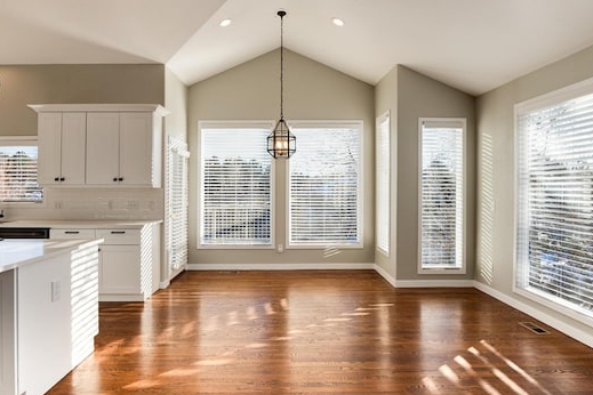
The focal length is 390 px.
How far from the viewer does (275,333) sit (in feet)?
12.2

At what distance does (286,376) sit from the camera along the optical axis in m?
2.87

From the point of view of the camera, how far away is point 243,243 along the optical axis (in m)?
6.66

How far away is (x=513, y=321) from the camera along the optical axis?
4.20 meters

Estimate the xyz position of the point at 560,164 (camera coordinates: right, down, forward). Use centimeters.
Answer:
(262, -32, 403)

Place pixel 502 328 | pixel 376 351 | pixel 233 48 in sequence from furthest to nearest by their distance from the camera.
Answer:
pixel 233 48 > pixel 502 328 > pixel 376 351

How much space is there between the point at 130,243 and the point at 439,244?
161 inches

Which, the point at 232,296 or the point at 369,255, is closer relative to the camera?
the point at 232,296

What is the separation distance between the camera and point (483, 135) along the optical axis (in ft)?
17.8

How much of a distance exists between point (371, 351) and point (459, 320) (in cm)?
136

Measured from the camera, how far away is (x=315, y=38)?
5.80m

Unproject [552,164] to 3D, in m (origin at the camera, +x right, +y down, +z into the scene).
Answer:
(2.62, -0.33, 4.15)

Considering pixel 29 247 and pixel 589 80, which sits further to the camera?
pixel 589 80

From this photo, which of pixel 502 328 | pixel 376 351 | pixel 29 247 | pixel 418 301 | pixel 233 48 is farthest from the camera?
pixel 233 48

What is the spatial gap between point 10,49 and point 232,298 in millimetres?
4267

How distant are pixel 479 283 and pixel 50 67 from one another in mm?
6546

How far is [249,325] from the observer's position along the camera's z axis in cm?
394

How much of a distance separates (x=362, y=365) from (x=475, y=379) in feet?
2.60

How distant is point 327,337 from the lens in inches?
144

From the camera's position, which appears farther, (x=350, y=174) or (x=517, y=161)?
(x=350, y=174)

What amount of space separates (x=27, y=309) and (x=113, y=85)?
3.70 m

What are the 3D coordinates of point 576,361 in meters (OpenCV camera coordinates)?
(2.22, 1.30, 3.23)

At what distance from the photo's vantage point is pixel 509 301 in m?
4.81
